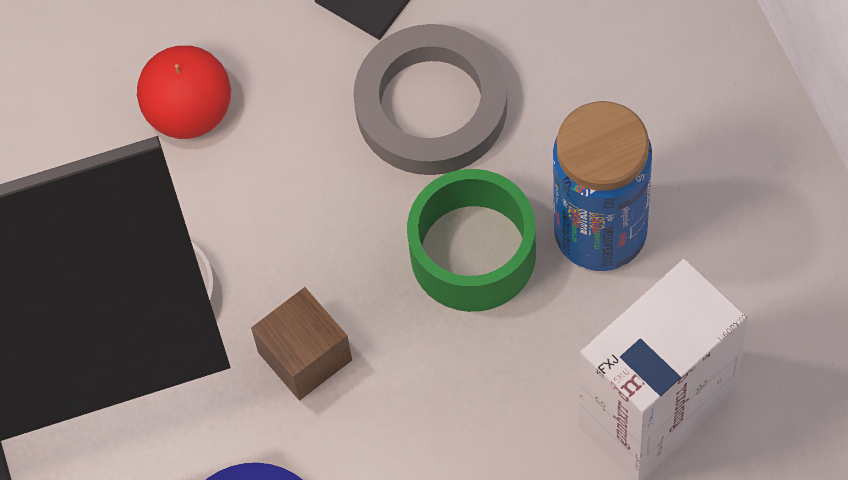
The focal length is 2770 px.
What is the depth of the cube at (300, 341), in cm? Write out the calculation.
Real size ~ 6.4 cm
Edge pixels: (276, 309), (328, 377)
Size in pixels = sqrt((328 - 276)**2 + (377 - 309)**2) = 86 px
Distance from the camera = focal length * real size / size in pixels = 2770 * 6.4 / 86 = 206.1 cm
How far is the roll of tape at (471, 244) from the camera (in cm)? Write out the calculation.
Real size ~ 10.2 cm
Edge pixels: (471, 169), (471, 311)
Size in pixels = 311 - 169 = 142 px
Distance from the camera = focal length * real size / size in pixels = 2770 * 10.2 / 142 = 199.0 cm
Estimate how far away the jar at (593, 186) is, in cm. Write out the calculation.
Real size ~ 6.6 cm
Edge pixels: (553, 186), (649, 186)
Size in pixels = 649 - 553 = 96 px
Distance from the camera = focal length * real size / size in pixels = 2770 * 6.6 / 96 = 190.4 cm
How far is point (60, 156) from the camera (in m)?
2.072
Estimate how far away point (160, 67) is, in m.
2.028
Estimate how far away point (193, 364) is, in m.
1.856
